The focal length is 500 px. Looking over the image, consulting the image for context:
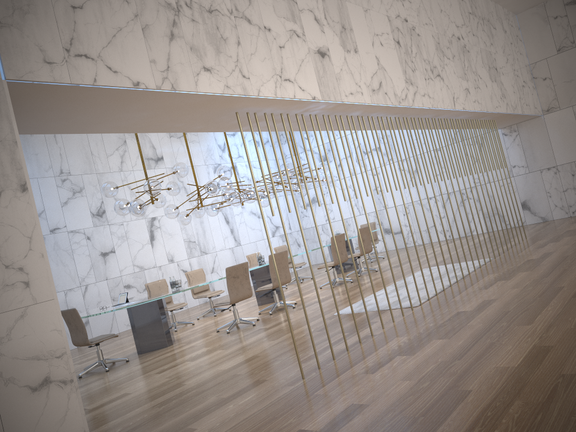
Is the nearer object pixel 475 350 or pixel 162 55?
pixel 162 55

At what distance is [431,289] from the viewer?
6976 mm

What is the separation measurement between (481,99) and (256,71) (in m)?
5.75

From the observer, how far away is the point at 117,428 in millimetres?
4332

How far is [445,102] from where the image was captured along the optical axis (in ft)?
24.6

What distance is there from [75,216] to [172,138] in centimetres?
365

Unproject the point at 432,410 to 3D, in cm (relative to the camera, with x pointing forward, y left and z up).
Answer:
(310, -90, -121)

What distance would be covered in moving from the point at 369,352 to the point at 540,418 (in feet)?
7.07

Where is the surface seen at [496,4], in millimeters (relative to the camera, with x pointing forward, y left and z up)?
(10863, -4551, 4612)

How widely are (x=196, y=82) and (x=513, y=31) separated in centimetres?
1018

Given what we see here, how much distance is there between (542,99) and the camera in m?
11.8

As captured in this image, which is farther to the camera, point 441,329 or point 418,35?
point 418,35

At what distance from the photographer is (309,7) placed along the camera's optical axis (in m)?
5.23

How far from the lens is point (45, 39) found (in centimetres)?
299

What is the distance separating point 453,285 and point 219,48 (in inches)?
186

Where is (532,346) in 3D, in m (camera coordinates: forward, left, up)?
(3.78, -1.86, -0.99)

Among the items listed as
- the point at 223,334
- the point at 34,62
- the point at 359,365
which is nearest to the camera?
the point at 34,62

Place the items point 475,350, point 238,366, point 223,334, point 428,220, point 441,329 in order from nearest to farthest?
point 475,350
point 441,329
point 238,366
point 223,334
point 428,220

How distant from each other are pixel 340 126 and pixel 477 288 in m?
2.76

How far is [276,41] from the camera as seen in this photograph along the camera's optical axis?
4687 millimetres

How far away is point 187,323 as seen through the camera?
9.68m

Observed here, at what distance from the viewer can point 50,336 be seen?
2.66 meters
